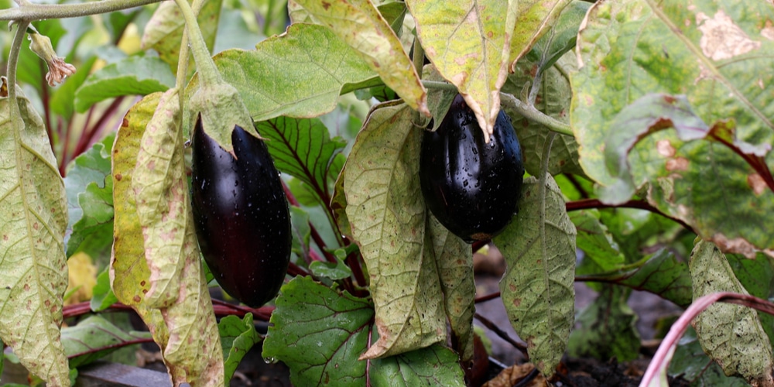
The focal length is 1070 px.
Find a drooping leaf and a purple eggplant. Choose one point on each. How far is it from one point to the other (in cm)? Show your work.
Drooping leaf: pixel (394, 232), depth: about 83.7 cm
Purple eggplant: pixel (241, 216), depth: about 76.5 cm
Gap across the image: about 11.1 cm
Depth gap = 83.7 - 76.5 = 7.2 cm
Total distance = sqrt(gap across the image^2 + depth gap^2) = sqrt(11.1^2 + 7.2^2) = 13.2 cm
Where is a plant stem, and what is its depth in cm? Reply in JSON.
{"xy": [535, 114], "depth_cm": 79.7}
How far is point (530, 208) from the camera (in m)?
0.867
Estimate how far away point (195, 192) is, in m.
0.777
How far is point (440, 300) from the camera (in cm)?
87.2
